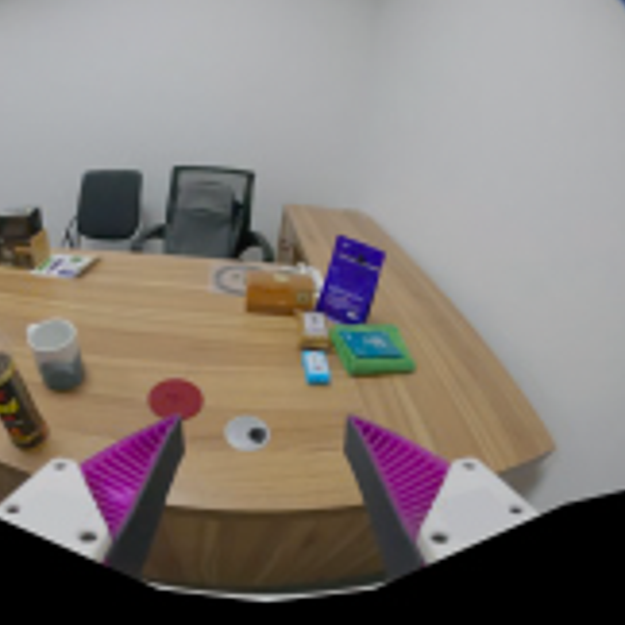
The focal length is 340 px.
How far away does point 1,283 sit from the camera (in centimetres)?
61.1

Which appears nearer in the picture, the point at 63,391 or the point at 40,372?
the point at 40,372

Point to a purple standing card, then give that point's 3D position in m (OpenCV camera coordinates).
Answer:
(353, 279), at (0.094, -0.074, 0.769)

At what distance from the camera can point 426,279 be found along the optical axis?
46.14 inches

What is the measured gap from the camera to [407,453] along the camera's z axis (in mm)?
115

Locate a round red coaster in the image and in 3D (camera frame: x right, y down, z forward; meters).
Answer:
[171,391], at (-0.229, 0.134, 0.513)

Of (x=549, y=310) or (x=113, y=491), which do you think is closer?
(x=113, y=491)

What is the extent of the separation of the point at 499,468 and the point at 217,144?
6.396 feet

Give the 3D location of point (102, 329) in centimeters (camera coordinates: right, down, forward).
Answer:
(-42.7, 4.1, 59.5)

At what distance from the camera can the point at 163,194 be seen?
1777 mm

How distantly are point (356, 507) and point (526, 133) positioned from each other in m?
0.972

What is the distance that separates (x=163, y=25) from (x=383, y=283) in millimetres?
1838

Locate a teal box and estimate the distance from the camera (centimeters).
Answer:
[376,353], 67.7 centimeters

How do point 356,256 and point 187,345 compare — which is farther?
point 356,256

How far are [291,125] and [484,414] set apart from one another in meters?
1.786

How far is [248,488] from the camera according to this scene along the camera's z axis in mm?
407

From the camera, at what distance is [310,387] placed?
60.4 centimetres

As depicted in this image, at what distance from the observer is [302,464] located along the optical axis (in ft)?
1.508

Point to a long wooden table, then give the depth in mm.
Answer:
(221, 349), 639 mm

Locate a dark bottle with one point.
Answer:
[9, 395]

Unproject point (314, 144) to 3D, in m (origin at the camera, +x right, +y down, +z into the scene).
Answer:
(0.035, -0.996, 1.840)

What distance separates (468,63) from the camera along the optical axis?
84.1 cm

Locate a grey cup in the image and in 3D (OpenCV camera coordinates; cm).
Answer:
(59,356), at (-38.5, 7.5, 41.0)
